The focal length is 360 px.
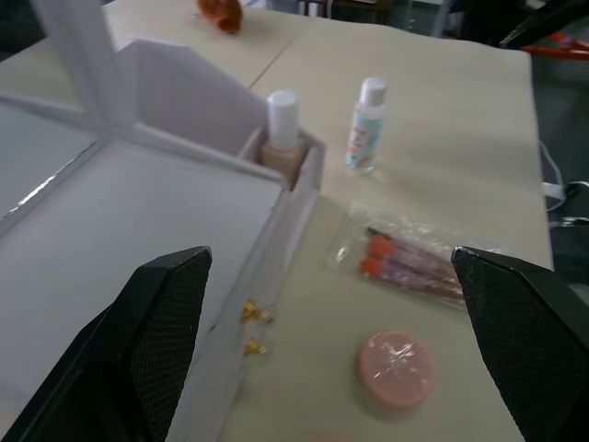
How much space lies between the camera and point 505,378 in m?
0.08

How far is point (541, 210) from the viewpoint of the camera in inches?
15.34

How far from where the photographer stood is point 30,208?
0.21 m

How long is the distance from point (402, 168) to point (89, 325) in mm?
412

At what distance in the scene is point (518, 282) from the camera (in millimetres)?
73

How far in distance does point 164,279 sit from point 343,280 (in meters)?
0.27

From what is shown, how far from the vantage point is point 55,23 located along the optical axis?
0.17 m

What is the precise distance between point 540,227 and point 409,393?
237 mm

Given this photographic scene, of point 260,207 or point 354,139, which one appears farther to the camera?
point 354,139

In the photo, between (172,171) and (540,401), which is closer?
(540,401)

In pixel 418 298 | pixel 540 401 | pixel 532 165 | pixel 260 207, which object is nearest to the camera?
pixel 540 401

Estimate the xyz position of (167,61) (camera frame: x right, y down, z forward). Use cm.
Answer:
(-10.5, -12.9, 29.5)

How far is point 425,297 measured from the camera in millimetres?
316

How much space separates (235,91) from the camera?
29.4 cm

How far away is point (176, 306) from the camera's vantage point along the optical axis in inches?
2.96

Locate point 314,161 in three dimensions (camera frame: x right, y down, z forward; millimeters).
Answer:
(18, -54, 338)

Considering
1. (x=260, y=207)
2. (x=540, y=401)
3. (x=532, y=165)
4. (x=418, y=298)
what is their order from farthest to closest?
(x=532, y=165) → (x=418, y=298) → (x=260, y=207) → (x=540, y=401)

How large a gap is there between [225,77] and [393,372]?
26.3 centimetres

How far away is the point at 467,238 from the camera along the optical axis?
35.9 cm

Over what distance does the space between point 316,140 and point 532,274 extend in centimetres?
27.4

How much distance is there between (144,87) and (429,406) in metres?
0.34

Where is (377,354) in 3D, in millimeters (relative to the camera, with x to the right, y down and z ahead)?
(64, 104, 277)
